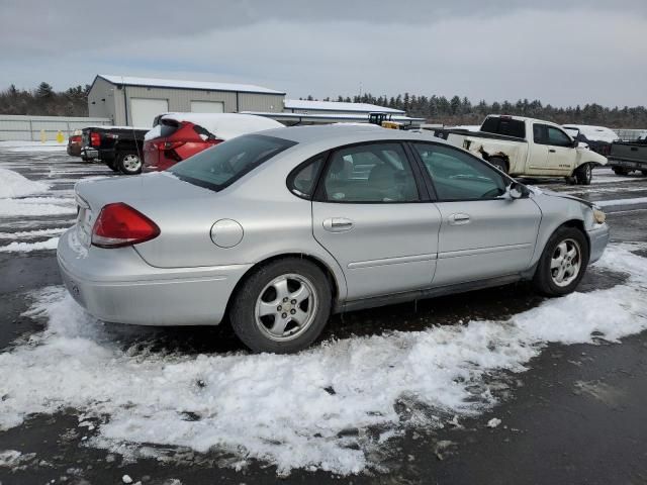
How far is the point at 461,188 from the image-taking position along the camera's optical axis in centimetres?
433

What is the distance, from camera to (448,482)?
2461 mm

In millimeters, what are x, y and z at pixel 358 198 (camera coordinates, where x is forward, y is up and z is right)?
(3803, 315, 249)

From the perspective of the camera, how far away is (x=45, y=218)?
841 cm

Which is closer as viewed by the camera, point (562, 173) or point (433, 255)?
point (433, 255)

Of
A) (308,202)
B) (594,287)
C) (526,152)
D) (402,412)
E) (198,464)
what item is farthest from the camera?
(526,152)

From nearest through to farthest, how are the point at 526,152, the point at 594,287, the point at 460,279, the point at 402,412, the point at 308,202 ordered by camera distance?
the point at 402,412 < the point at 308,202 < the point at 460,279 < the point at 594,287 < the point at 526,152

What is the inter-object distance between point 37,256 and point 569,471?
18.8ft

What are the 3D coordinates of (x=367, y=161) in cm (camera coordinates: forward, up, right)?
(398, 61, 33)

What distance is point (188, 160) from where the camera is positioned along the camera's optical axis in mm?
4496

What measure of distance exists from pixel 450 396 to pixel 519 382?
0.55m

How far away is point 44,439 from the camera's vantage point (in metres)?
2.65

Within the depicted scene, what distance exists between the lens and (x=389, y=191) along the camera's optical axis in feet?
13.0

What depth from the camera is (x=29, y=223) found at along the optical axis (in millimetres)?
7984

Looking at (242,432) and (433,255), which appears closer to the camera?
(242,432)

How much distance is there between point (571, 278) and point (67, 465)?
4.43m

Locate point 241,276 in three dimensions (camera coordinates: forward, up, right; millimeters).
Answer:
(3369, -215, -522)

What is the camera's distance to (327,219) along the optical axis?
3.59 m

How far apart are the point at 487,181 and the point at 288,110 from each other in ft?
154

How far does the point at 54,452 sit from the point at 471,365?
99.2 inches

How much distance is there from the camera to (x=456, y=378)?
3383 millimetres

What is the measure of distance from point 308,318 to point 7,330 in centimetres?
224

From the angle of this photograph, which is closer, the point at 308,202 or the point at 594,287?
the point at 308,202
